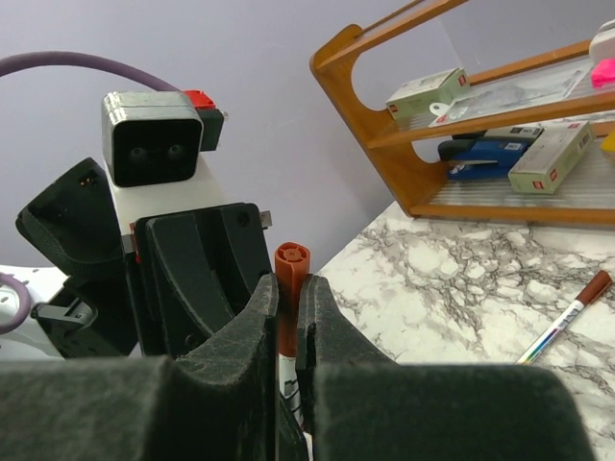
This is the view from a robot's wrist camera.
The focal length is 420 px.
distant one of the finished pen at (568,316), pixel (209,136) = the finished pen at (568,316)
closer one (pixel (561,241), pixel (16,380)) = pixel (16,380)
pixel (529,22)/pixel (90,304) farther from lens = pixel (529,22)
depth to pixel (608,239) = 433mm
